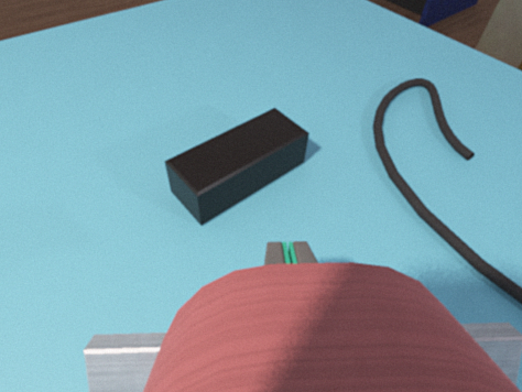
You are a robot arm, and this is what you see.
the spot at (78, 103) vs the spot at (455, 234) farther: The spot at (78, 103)
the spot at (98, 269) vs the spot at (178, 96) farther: The spot at (178, 96)
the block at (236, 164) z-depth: 8 inches
